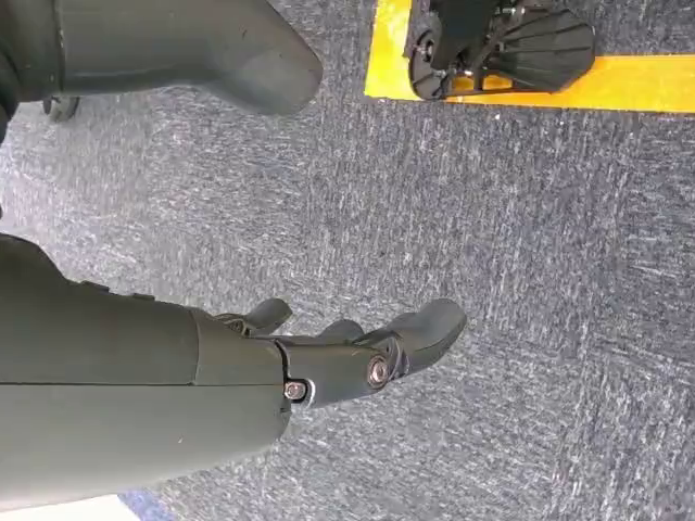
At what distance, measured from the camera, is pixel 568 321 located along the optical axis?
2.116 feet

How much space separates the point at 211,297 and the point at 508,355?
0.685 meters

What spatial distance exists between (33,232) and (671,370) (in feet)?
6.309

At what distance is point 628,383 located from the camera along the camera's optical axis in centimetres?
60.8

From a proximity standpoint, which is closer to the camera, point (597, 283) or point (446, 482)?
point (597, 283)

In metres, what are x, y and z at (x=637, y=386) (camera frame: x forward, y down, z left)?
(0.602, 0.161, -0.369)

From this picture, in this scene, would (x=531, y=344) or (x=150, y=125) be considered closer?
(x=531, y=344)

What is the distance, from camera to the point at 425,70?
720 millimetres

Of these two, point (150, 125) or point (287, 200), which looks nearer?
point (287, 200)

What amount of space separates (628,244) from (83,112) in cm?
146.7

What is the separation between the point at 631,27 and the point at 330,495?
0.920 meters

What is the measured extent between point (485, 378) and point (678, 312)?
26.6 centimetres

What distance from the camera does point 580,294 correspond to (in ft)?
2.079

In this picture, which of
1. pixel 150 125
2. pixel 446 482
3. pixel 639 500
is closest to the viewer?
pixel 639 500

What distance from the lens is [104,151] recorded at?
1.335 metres

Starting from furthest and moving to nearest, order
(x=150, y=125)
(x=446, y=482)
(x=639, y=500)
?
(x=150, y=125) → (x=446, y=482) → (x=639, y=500)

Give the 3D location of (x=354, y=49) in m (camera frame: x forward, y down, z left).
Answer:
(0.815, -0.366, -0.012)

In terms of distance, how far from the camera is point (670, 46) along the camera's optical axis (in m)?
0.557

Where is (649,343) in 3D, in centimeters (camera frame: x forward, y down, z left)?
(59.1, 10.4, -37.7)

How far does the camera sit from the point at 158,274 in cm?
121.9

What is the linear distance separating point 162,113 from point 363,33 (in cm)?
60.4

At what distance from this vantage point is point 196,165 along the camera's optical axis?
109.1 cm

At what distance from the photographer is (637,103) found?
0.579m
